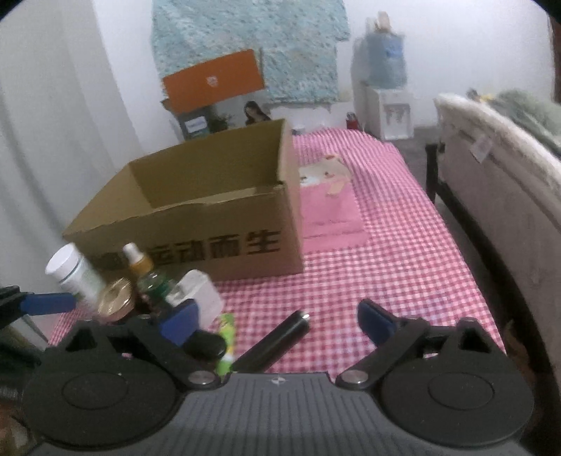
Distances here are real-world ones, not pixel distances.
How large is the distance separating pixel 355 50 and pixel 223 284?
176.6 cm

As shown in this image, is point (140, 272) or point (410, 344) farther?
point (140, 272)

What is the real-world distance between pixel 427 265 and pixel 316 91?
5.430 feet

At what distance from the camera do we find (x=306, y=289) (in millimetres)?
282

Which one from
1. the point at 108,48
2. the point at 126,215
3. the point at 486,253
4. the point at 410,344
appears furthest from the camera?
the point at 108,48

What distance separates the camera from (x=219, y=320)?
0.261 metres

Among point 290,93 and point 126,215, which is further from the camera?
point 290,93

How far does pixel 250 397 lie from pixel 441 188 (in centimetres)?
86.1

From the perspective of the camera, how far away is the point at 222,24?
1246 millimetres

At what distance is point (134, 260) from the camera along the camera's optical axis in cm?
23.1

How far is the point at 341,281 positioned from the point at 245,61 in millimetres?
1049

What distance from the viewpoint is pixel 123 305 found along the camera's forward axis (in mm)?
247

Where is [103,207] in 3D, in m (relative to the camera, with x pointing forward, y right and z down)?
(0.350, -0.282, -0.048)

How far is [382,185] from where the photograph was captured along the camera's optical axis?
0.397 m

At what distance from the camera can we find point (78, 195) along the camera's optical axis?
1.045 m

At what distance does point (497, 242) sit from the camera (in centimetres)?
43.3

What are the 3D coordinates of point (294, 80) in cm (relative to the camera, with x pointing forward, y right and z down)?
(152.1, 10.0, -104.9)

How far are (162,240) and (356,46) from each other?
1.784m

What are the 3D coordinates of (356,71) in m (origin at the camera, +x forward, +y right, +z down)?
(1.454, 0.523, -1.124)

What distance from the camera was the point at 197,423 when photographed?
0.133 feet

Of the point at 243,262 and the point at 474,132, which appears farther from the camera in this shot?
the point at 474,132

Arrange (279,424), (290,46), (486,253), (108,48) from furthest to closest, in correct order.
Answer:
1. (290,46)
2. (108,48)
3. (486,253)
4. (279,424)

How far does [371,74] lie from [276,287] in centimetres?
166.0
